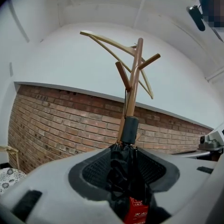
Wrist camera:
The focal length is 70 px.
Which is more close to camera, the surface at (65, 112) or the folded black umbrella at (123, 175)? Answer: The folded black umbrella at (123, 175).
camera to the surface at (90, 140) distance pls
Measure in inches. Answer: Approximately 23.2 in.
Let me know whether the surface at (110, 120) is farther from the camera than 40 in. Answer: No.
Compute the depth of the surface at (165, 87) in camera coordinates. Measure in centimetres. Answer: Approximately 58.8 cm.
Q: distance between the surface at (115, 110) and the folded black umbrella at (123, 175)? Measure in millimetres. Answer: Approximately 574 mm.
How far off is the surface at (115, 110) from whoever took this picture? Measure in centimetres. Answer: Approximately 65.2 cm.
